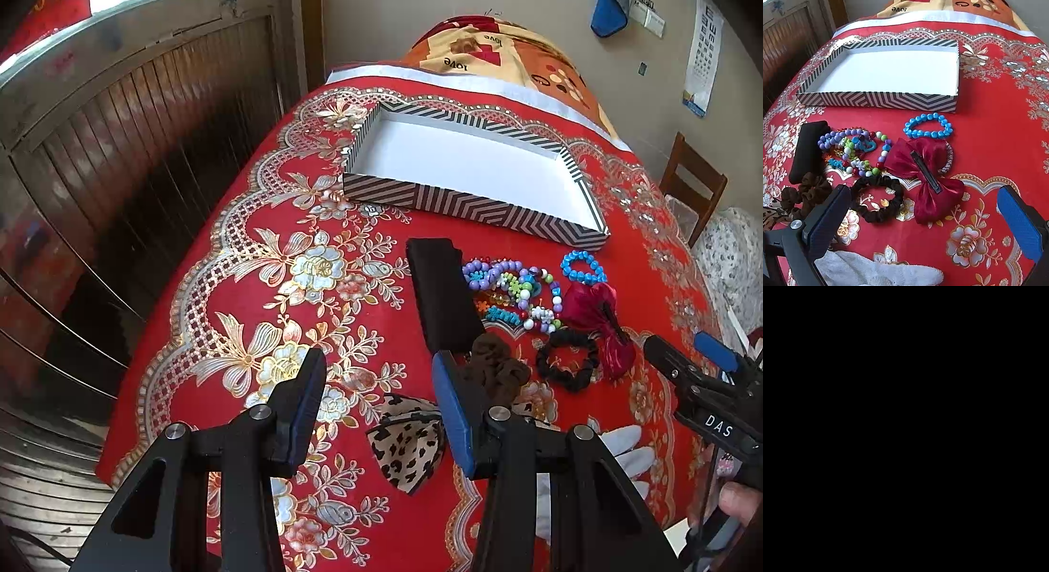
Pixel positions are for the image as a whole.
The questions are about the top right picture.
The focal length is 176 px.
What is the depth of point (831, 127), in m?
0.278
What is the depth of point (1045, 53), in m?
0.377
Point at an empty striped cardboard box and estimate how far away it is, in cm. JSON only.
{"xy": [877, 102], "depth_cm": 28.1}
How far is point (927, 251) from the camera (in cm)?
15.9
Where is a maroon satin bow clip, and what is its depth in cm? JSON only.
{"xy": [925, 171], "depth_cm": 19.2}
